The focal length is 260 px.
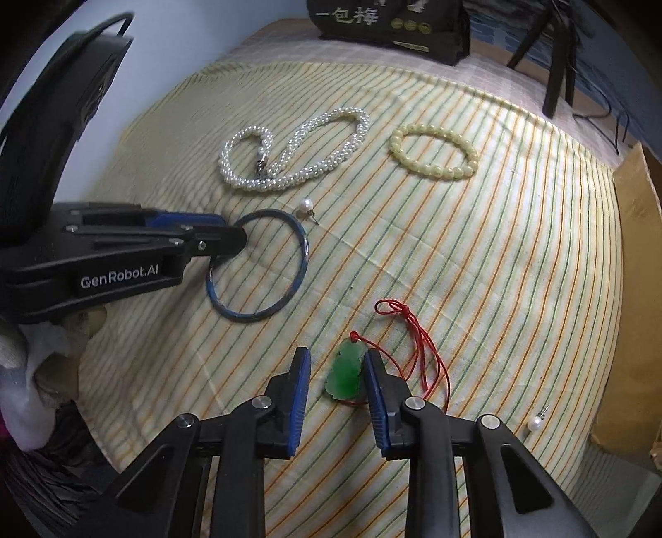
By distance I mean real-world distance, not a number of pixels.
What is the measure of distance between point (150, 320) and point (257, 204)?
115mm

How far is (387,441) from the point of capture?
0.06m

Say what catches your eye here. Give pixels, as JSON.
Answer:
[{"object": "cardboard box", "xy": [631, 310]}]

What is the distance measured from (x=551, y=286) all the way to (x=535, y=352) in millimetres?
42

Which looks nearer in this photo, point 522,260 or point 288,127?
point 522,260

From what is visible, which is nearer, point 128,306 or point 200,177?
point 128,306

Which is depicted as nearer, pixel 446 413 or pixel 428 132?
pixel 446 413

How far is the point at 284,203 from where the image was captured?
156mm

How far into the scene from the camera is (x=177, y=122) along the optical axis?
225 mm

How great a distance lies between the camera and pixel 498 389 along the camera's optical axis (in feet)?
0.34

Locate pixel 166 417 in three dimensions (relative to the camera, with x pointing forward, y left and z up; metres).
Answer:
(0.128, 0.113, -0.087)

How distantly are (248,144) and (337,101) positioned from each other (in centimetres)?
8.8

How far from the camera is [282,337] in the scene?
0.13 m

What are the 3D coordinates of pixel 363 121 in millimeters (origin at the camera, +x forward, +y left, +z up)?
(167, -23, 130)

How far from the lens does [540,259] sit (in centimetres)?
11.6

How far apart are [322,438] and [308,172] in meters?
0.16

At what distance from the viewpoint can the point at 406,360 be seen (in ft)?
0.38

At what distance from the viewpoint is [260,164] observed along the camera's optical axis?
0.534ft
